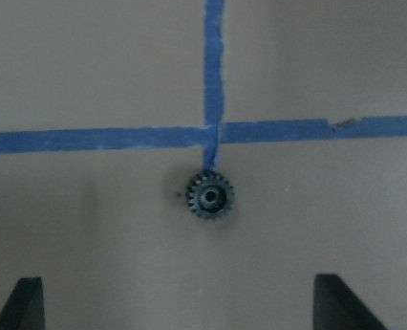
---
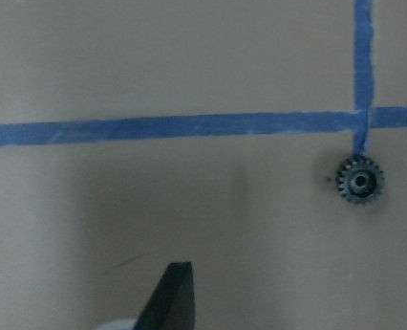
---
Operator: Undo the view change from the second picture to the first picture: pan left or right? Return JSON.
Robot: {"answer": "left"}
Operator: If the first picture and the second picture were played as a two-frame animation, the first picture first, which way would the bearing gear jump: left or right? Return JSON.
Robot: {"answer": "right"}
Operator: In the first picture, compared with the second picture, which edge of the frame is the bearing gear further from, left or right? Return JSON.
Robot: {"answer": "right"}
